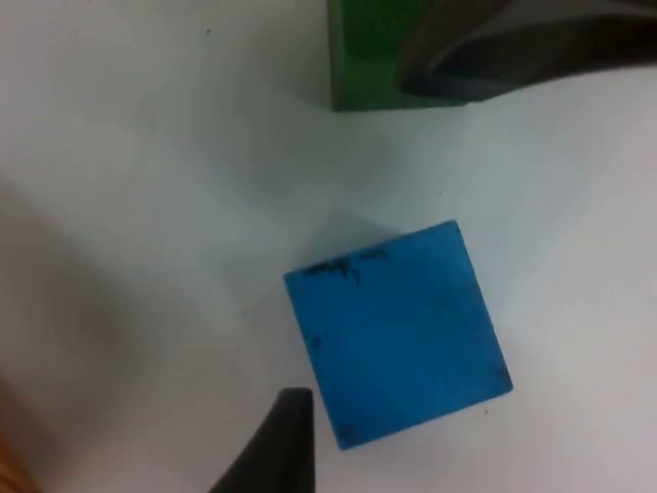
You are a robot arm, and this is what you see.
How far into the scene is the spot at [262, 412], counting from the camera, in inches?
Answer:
8.3 in
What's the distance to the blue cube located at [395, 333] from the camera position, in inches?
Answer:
6.5 in
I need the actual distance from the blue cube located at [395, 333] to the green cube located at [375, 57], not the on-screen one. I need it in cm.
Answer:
7.5 cm
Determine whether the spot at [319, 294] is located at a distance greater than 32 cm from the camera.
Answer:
no
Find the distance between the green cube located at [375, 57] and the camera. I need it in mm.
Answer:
171 mm
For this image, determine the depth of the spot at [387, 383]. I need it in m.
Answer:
0.164 m
